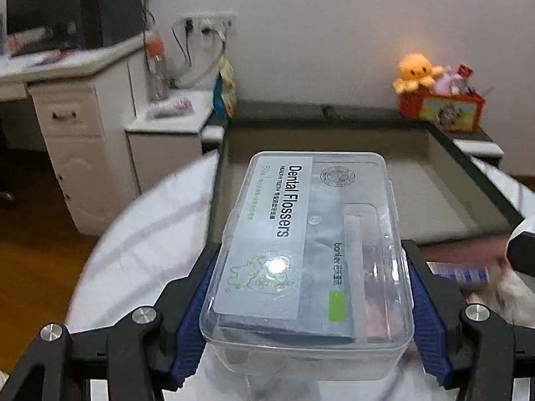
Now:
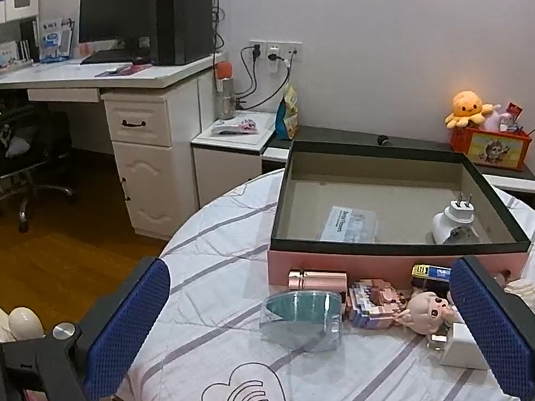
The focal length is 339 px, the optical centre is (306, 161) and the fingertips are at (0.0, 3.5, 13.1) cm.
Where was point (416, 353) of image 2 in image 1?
[409, 380]
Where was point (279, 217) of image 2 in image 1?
[216, 213]
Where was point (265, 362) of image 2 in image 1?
out of view
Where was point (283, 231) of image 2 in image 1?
[222, 227]
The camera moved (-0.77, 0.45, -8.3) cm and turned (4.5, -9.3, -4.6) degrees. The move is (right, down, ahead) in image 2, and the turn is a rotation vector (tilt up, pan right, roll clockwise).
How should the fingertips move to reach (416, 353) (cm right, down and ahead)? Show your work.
In image 1: (409, 380)
Lens distortion: too large to triangulate
Estimated depth: about 25.0 cm
Right of the camera: about 9.6 cm
Down from the camera: about 16.8 cm
Offset = (right, down, depth) - fingertips = (9.6, 16.8, 25.0) - (0.0, 3.5, 13.1) = (9.6, 13.3, 11.9) cm
Between the fingers? no
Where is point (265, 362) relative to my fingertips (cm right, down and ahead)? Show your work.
In image 1: out of view, so can't triangulate
Estimated depth: about 23.8 cm
Right of the camera: about -3.4 cm
Down from the camera: about 16.3 cm
Offset = (right, down, depth) - fingertips = (-3.4, 16.3, 23.8) - (0.0, 3.5, 13.1) = (-3.4, 12.8, 10.7) cm
Between the fingers? no
